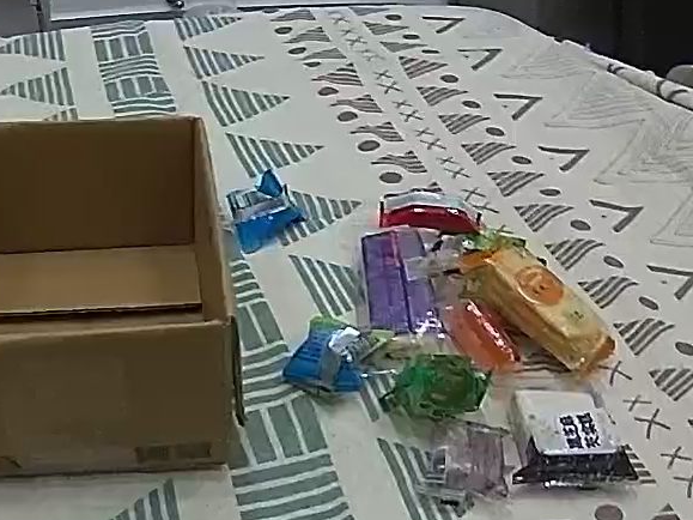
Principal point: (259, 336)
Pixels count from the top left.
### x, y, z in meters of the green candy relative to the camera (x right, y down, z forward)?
(0.102, 0.036, 0.457)

